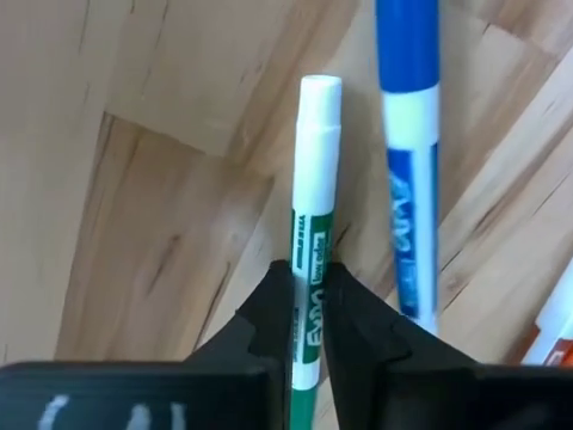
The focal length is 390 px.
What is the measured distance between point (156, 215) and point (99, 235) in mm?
17

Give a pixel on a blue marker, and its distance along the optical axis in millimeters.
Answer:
(412,179), 78 millimeters

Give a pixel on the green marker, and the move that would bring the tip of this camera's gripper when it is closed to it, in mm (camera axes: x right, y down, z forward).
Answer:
(313,227), offset (-2, -17, -25)

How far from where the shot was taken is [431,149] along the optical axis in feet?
0.247

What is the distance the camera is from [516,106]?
78 millimetres

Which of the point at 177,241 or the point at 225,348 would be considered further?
the point at 177,241

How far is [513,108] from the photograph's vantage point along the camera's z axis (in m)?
0.078

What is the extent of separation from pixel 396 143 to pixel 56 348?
11.5 cm

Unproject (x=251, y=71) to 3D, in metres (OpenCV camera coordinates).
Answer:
(-0.007, -0.028, 0.076)

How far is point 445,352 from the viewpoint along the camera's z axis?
6.2 centimetres

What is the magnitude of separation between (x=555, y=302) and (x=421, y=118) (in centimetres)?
6.5

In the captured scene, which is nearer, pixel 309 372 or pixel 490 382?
pixel 490 382

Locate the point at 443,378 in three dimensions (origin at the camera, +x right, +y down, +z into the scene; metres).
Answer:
(0.018, 0.018, 0.043)

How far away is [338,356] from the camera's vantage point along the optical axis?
0.268 feet

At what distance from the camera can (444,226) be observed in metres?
0.091

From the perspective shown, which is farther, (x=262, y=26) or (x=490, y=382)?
(x=262, y=26)

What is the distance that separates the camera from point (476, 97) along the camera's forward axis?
0.077 m

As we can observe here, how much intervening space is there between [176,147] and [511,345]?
0.105m

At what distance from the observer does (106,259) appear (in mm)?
99
